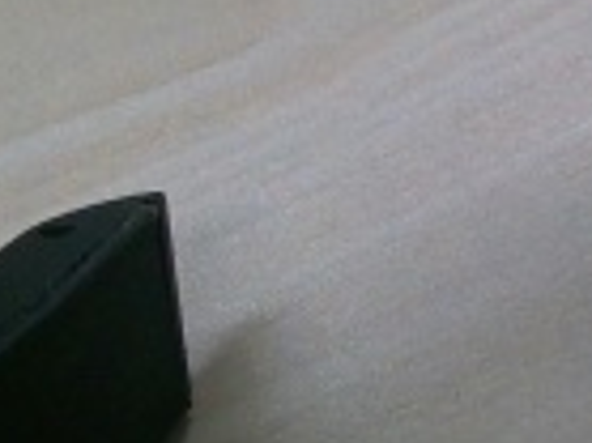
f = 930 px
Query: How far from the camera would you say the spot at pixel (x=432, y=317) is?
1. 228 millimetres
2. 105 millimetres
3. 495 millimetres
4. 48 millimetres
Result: 2
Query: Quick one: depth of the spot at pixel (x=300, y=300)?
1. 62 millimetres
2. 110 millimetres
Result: 2
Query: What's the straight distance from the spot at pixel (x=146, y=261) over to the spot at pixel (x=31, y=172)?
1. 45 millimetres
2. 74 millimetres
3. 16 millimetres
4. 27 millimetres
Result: 1
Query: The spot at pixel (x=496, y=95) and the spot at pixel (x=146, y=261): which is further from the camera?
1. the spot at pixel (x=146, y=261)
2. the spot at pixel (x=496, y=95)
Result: 2
